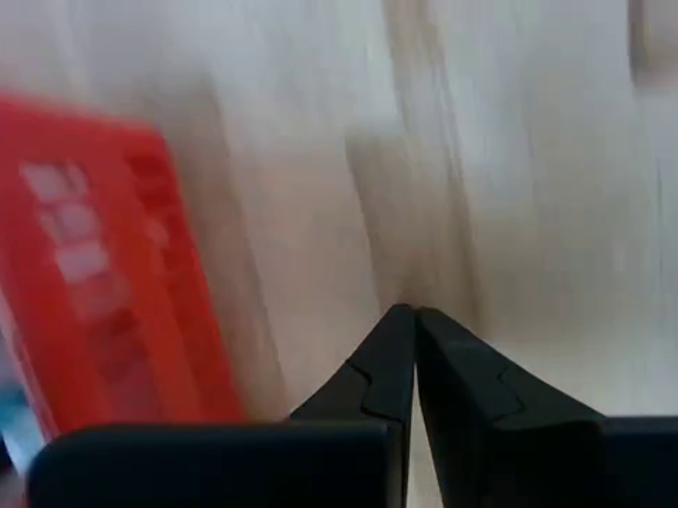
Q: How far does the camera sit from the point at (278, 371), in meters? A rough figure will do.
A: roughly 0.14 meters
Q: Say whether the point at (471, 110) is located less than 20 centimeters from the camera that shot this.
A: yep
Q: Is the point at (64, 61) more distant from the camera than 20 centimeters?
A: nope
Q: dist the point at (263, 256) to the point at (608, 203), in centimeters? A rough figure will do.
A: roughly 8 centimeters
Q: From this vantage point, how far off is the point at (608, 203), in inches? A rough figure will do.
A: roughly 4 inches
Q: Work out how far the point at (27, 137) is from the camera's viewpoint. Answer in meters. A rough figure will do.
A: roughly 0.08 meters
